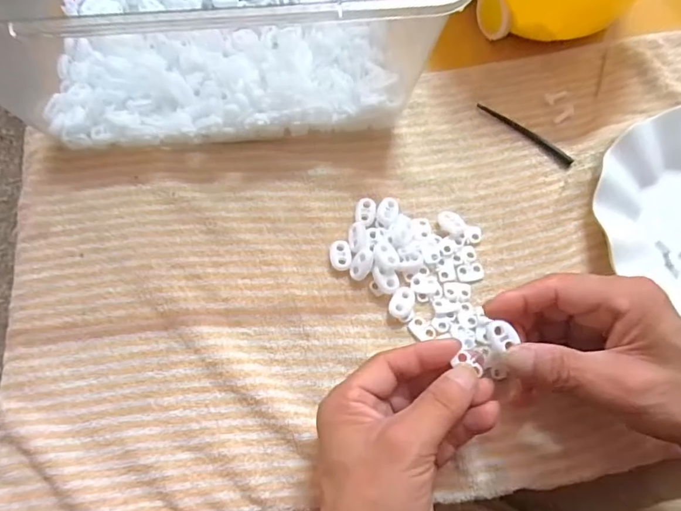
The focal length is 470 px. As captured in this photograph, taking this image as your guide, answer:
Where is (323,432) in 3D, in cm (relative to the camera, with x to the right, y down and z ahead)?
(-0.9, 9.5, 25.1)

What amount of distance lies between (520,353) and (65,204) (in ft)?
1.08

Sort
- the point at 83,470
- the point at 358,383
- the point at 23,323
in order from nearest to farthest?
the point at 358,383 < the point at 83,470 < the point at 23,323

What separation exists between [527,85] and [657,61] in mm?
118

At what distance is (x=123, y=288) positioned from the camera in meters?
0.33

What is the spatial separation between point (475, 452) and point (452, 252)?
13.3 centimetres

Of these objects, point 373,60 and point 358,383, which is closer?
point 358,383

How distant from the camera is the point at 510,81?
387 mm

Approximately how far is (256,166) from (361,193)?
0.274 feet

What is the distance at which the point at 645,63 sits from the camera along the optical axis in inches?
15.55

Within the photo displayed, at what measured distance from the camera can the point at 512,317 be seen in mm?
266

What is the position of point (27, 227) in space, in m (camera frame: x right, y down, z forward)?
(-0.226, -0.020, 0.337)

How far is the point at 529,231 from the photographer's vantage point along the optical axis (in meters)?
0.35

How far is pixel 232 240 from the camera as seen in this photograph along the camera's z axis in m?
0.34

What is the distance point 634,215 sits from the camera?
34.4 cm

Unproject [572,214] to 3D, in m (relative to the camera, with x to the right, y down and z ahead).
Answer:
(0.174, -0.031, 0.350)

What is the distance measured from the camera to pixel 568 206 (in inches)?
13.83

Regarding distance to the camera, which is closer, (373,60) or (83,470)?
(83,470)

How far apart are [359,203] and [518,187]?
0.404ft

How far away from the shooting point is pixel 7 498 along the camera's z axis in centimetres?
27.9

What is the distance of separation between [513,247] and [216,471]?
0.830ft

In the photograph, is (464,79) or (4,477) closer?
(4,477)

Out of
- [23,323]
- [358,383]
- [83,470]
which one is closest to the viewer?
[358,383]
